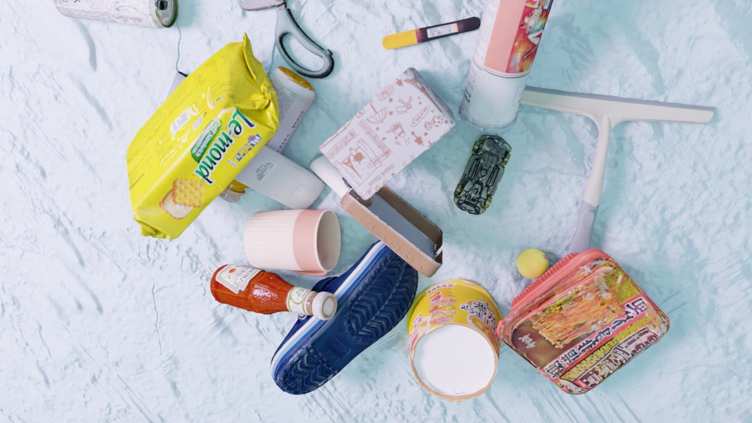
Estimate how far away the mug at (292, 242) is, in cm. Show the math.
Edge pixels: (243, 239), (341, 239)
True span ≈ 13.2 cm
Span in the image = 341 - 243 = 98 px
Focal length ≈ 540 px
Distance from the camera = focal length × true span / span in the image = 540 × 13.2 / 98 = 72.7 cm
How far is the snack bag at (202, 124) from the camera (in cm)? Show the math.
Edge pixels: (263, 69), (132, 211)
True span ≈ 23.7 cm
Span in the image = √((263 - 132)² + (211 - 69)²) = 193 px
Distance from the camera = focal length × true span / span in the image = 540 × 23.7 / 193 = 66.3 cm
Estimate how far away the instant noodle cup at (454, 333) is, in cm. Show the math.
Edge pixels: (454, 279), (454, 401)
True span ≈ 16.2 cm
Span in the image = 401 - 279 = 122 px
Distance from the camera = focal length × true span / span in the image = 540 × 16.2 / 122 = 71.7 cm
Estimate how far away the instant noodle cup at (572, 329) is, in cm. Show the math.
Edge pixels: (531, 365), (628, 274)
True span ≈ 16.8 cm
Span in the image = √((628 - 531)² + (365 - 274)²) = 133 px
Distance from the camera = focal length × true span / span in the image = 540 × 16.8 / 133 = 68.2 cm
